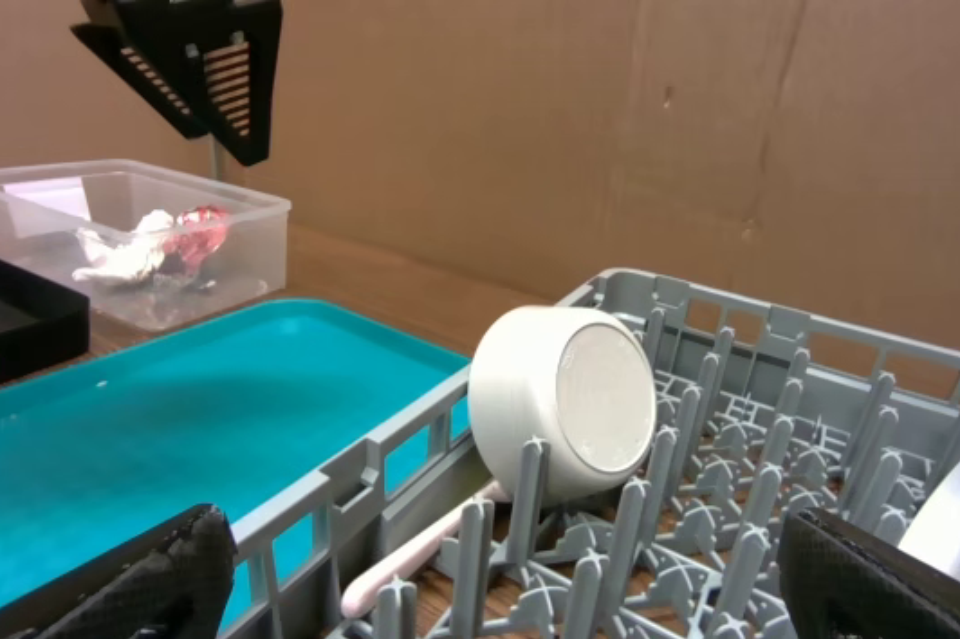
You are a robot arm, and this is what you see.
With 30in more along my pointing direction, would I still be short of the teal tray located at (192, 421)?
no
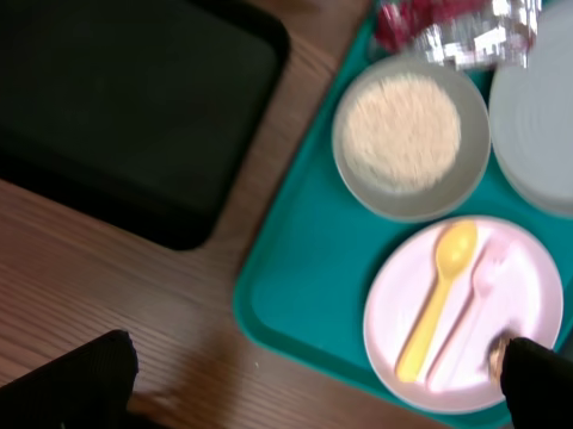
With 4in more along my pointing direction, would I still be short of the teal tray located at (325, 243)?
yes
